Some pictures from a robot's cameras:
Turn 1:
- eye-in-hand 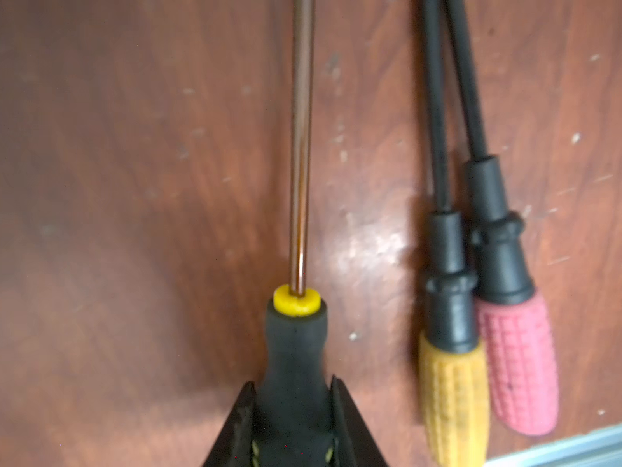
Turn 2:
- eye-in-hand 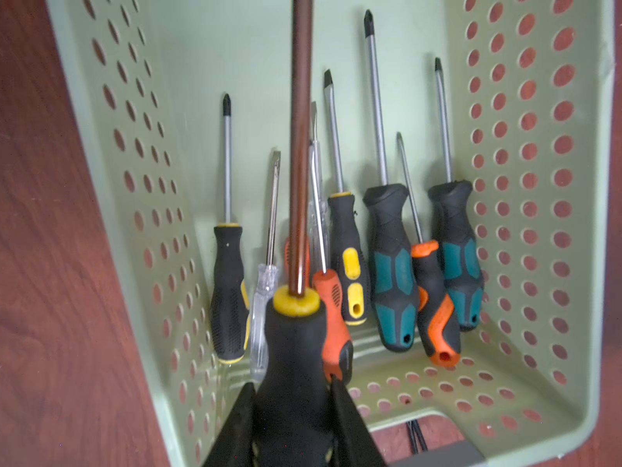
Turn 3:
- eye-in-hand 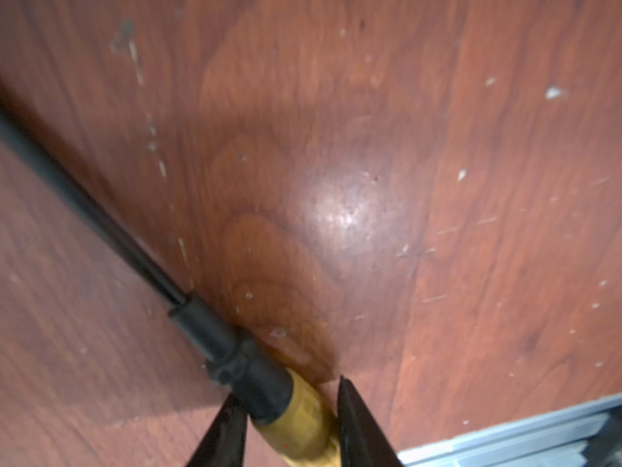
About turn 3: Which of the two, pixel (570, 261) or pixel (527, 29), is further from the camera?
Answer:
pixel (570, 261)
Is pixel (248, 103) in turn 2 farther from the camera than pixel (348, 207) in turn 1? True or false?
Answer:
true
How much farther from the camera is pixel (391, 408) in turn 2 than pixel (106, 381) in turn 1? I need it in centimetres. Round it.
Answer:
8 centimeters
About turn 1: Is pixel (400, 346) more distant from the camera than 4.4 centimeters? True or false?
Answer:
true
